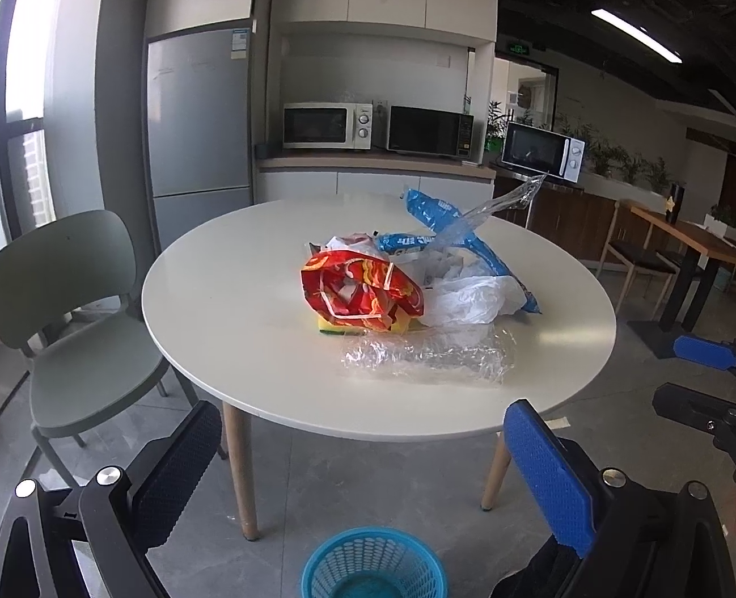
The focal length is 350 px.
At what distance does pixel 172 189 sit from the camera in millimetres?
1385

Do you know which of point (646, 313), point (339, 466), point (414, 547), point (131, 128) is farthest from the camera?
point (646, 313)

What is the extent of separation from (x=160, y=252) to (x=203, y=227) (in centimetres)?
117.8

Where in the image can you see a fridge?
(199,121)

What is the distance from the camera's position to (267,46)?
4.507 feet

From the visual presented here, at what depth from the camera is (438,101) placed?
1878 mm

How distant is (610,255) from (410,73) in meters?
2.184

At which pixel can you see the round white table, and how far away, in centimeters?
[243,297], 40.8 centimeters

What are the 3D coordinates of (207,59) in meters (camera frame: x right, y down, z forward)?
(-0.688, -1.046, 1.134)

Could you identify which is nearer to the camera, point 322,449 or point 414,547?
point 414,547

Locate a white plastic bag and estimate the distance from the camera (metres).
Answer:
(470,303), 0.300 metres

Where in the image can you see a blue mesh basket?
(373,585)

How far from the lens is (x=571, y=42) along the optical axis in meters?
3.033

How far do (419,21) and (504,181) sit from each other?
1177 millimetres

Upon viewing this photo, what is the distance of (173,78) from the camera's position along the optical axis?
113.4cm

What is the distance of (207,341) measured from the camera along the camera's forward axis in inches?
12.85

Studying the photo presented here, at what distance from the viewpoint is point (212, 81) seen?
3.914ft

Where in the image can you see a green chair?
(68, 320)

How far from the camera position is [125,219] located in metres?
1.382

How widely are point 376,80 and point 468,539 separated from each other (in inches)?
87.48

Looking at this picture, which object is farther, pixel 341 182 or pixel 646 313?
pixel 646 313

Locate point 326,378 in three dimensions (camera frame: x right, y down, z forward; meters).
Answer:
(-0.036, 0.069, 0.296)

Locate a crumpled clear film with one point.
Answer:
(426, 357)
